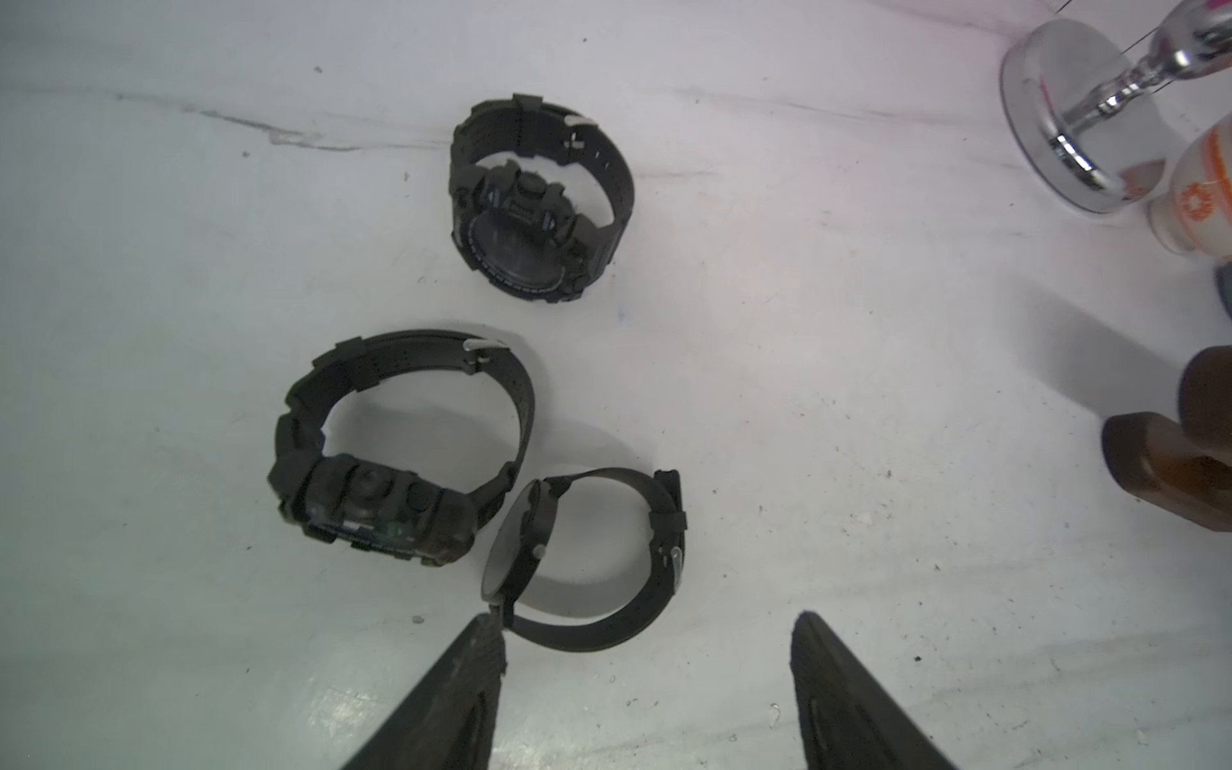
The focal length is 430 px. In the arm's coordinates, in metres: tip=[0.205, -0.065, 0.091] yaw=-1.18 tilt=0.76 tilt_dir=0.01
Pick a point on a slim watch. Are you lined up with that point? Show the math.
Slim watch: at (586, 552)
Where the gripper would land if it went straight down: (571, 571)
Error right in the image: about 0.007 m
Error up in the image: about 0.006 m
Image right, in the arm's axes = (cos(yaw), sin(yaw)) = (cos(-1.18), sin(-1.18)) = (0.381, -0.925)
Image up, in the arm's axes = (-sin(yaw), cos(yaw)) = (0.925, 0.381)
Move = error right * image right + error up * image up = 0.007 * (0.381, -0.925) + 0.006 * (0.925, 0.381) = (0.008, -0.004) m
New position = tip + move = (0.205, -0.065) + (0.008, -0.004) = (0.213, -0.069) m
Length of the move = sqrt(0.008^2 + (-0.004)^2) = 0.009 m
Lined up (within 0.02 m)? 0.009 < 0.02, so yes
